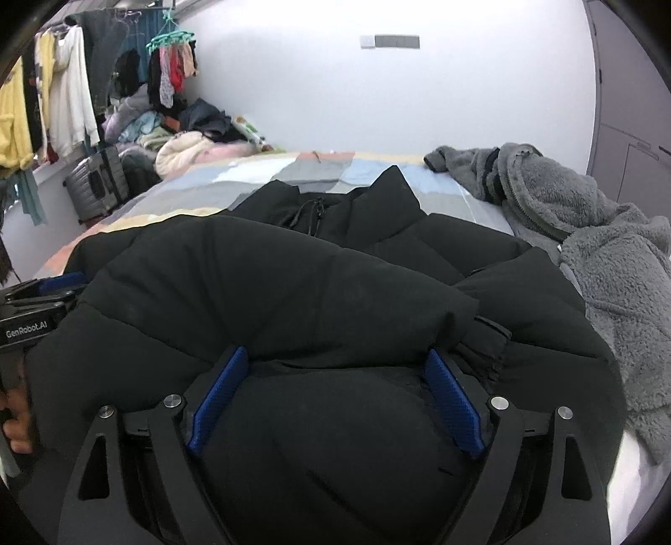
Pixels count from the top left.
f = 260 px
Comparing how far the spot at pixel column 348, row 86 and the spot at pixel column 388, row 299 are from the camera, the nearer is the spot at pixel column 388, row 299.
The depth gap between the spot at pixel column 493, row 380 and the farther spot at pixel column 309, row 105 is 125.3cm.
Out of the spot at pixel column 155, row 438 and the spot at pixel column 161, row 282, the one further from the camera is the spot at pixel column 161, row 282.
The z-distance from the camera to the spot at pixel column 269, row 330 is 10.8cm.
